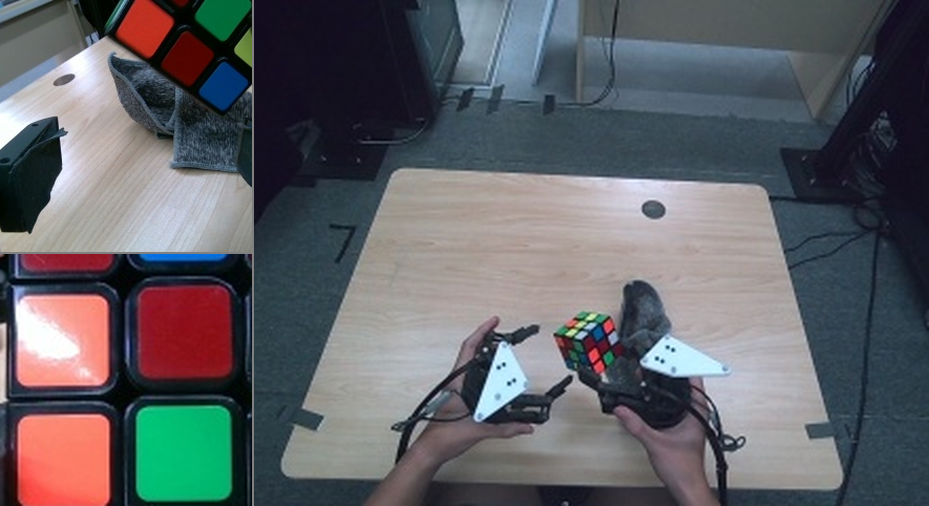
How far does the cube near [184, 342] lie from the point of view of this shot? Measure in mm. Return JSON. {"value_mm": 80}
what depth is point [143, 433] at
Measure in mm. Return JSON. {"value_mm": 78}
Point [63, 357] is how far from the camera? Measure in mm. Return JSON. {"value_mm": 82}
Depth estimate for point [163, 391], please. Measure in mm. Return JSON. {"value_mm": 80}
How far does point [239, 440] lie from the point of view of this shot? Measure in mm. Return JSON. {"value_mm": 78}
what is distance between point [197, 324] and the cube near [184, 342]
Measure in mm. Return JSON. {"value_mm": 4}
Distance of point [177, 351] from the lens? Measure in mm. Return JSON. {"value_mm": 80}
